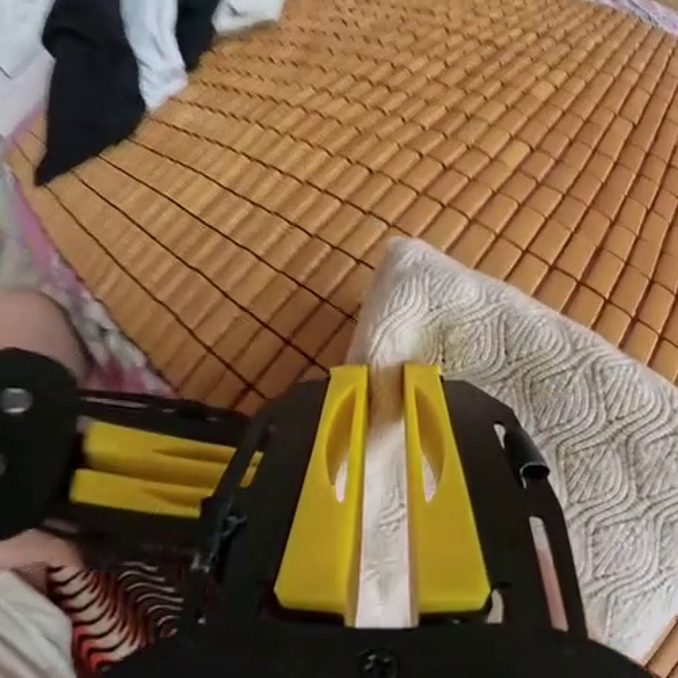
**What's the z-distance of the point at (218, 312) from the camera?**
About 28.7 cm.

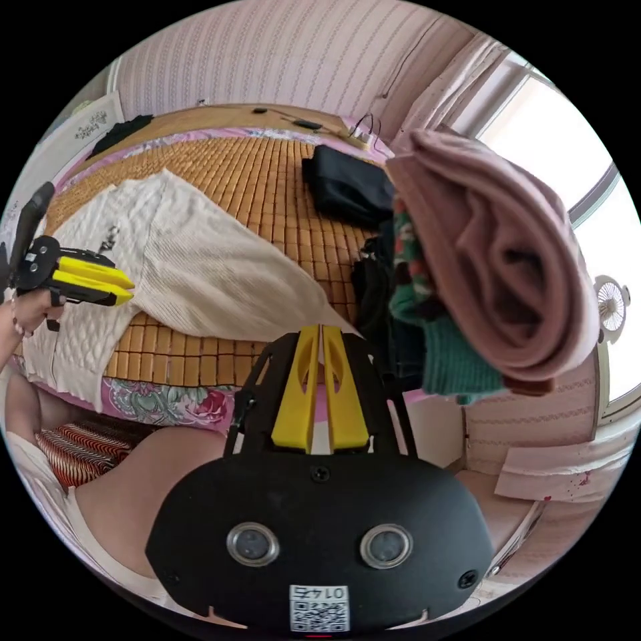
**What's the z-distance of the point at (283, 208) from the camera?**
About 34.2 cm.

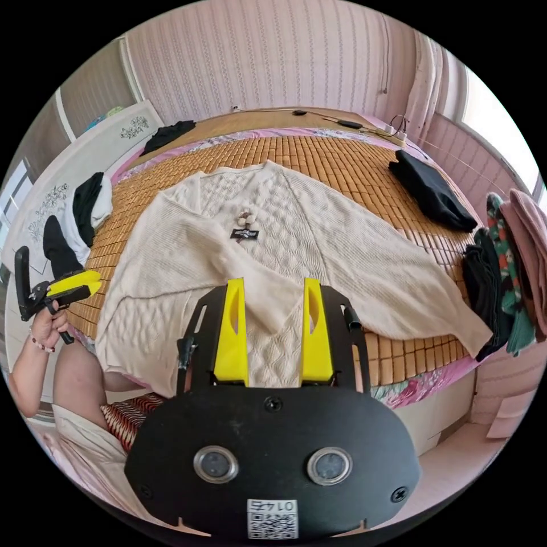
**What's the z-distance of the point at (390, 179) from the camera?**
About 35.4 cm.

